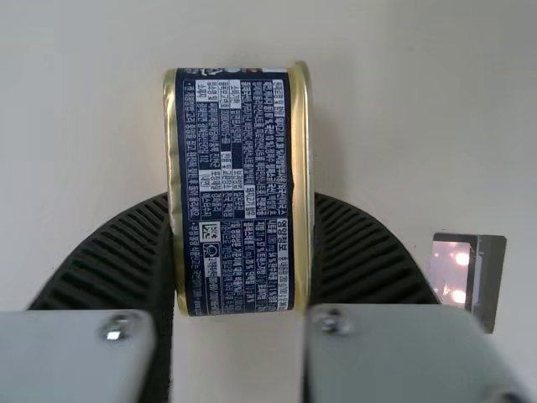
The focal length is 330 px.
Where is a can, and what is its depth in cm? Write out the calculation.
Location: (237, 122)
Edge pixels: (235, 68), (247, 312)
Size in the image = sqrt((247 - 235)**2 + (312 - 68)**2) = 244 px
Real size ~ 7.7 cm
Depth = focal length * real size / size in the image = 330 * 7.7 / 244 = 10.4 cm
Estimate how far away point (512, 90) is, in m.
0.197
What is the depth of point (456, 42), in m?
0.187
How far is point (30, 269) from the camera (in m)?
0.160
